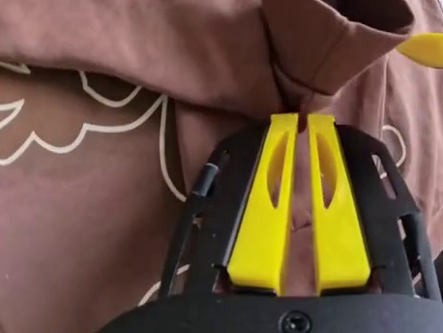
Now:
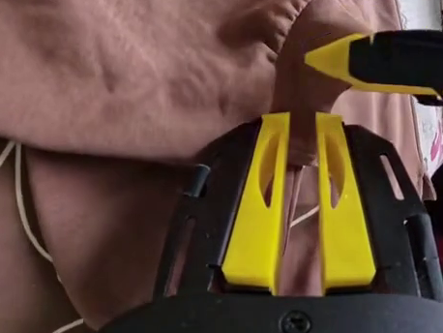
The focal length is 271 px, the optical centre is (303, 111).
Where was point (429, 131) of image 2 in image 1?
out of view
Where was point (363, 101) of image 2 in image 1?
[423, 79]
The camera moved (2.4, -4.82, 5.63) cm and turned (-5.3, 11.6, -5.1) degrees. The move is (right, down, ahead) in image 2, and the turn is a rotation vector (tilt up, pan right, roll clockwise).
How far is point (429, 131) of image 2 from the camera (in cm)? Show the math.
In image 1: out of view, so can't triangulate
Estimated depth ~ 44.9 cm
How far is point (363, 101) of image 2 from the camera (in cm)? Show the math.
In image 1: (423, 79)
Lens distortion: too large to triangulate
Estimated depth ~ 27.9 cm
